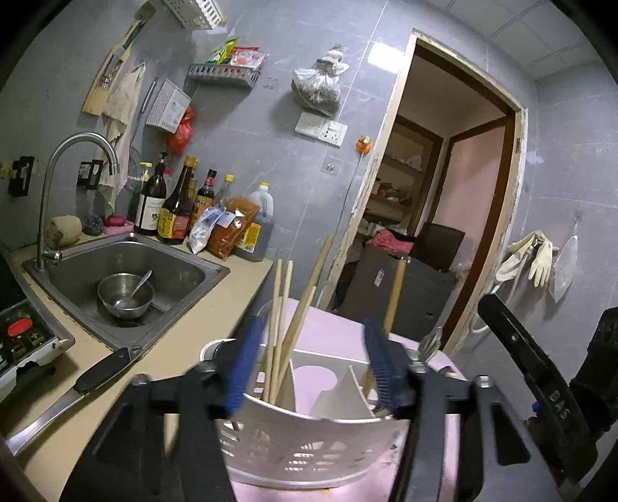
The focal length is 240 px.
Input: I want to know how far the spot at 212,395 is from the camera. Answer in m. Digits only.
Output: 0.065
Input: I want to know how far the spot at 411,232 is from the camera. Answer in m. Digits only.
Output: 2.021
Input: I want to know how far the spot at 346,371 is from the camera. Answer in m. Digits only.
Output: 0.198
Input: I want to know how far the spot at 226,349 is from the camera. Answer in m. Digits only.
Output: 0.088
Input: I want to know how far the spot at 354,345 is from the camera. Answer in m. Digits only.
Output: 0.455
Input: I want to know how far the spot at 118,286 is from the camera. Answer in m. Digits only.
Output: 0.495
